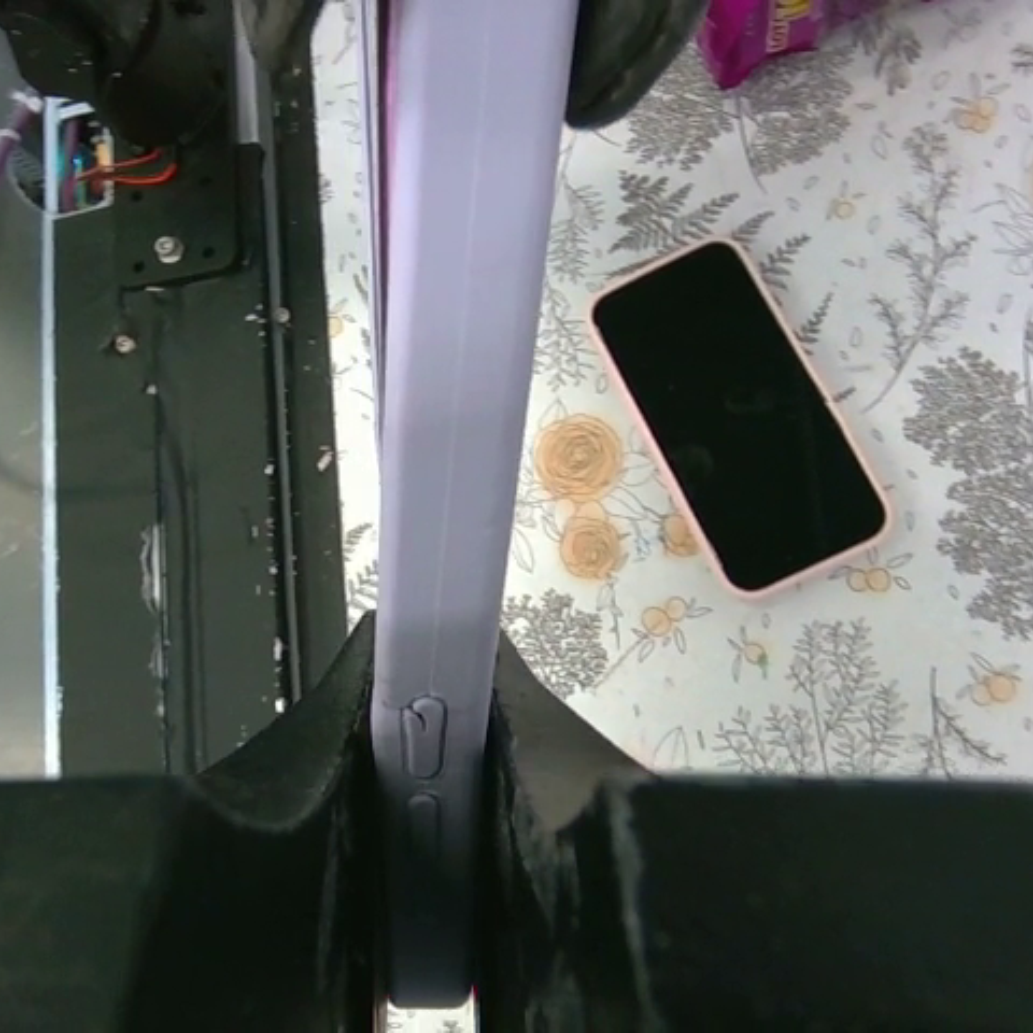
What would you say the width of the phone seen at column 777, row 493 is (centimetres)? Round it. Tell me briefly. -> roughly 7 centimeters
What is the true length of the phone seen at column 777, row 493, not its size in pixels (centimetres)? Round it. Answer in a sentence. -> It's about 15 centimeters long.
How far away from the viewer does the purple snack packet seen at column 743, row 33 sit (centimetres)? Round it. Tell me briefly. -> Close to 35 centimeters.
